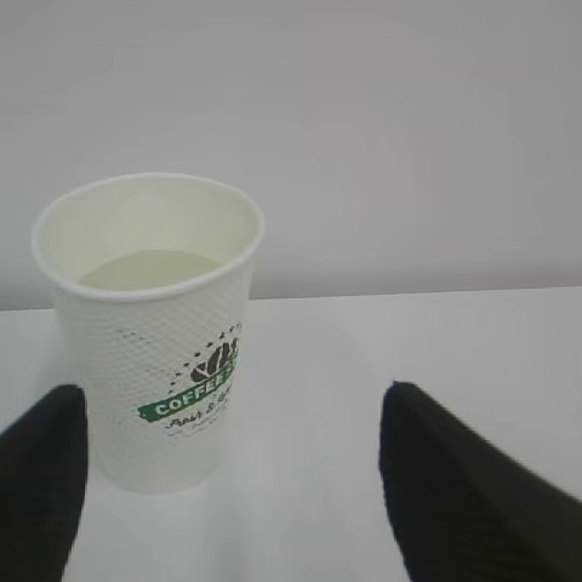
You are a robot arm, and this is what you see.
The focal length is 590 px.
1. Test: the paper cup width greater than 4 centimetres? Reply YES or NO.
YES
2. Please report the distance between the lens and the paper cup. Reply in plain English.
Its depth is about 19.5 centimetres.
